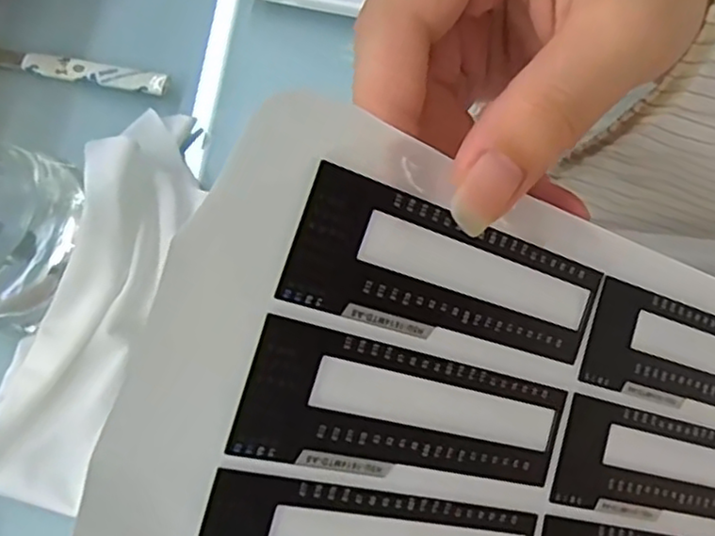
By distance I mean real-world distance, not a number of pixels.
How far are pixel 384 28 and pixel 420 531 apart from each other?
0.376 feet

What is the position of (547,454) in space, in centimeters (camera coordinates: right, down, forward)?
(5.0, 4.9, 17.7)

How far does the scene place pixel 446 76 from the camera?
16.7 centimetres

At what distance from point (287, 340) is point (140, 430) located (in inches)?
1.29

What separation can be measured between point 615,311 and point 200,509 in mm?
119

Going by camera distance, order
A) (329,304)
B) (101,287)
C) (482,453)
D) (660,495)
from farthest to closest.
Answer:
(101,287), (660,495), (482,453), (329,304)

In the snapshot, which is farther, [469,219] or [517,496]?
[517,496]

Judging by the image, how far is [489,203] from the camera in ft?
0.488

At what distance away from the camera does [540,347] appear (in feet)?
0.565

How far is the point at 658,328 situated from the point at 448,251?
0.254 feet

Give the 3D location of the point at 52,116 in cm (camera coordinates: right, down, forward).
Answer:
(-15.7, -7.8, 34.9)

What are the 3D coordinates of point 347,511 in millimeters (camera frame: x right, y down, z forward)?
(-2, 53, 149)

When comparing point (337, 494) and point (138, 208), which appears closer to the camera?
point (337, 494)

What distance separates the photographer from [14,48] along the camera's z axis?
13.82 inches

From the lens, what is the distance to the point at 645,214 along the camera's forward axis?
24.7 centimetres

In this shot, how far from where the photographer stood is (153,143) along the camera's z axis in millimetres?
314

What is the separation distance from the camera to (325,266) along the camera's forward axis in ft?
0.459

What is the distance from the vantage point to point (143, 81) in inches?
13.14

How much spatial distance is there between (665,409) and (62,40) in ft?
1.086

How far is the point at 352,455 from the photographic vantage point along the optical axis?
0.489ft

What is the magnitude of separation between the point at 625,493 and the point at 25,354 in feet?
0.771

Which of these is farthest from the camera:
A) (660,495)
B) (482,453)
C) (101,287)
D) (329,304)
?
(101,287)

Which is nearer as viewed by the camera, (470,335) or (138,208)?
(470,335)
